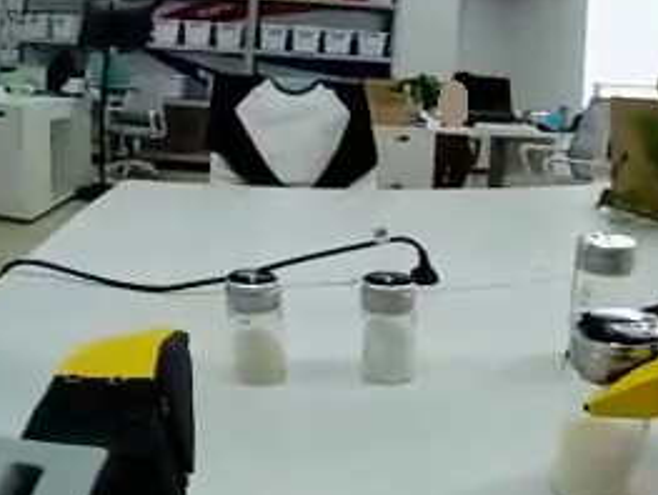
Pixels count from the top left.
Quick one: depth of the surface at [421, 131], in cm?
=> The surface at [421, 131] is at a depth of 285.5 cm.
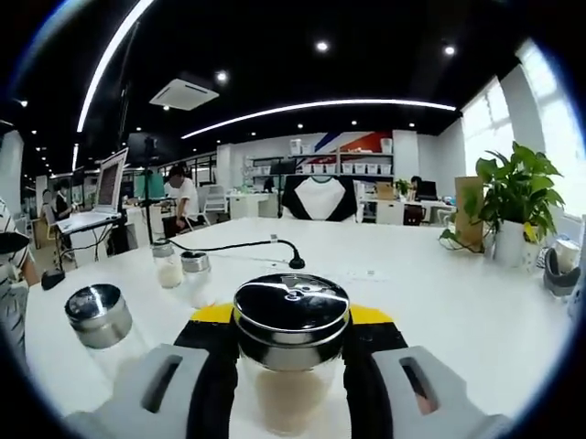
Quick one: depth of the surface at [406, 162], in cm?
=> The surface at [406, 162] is at a depth of 399.2 cm.
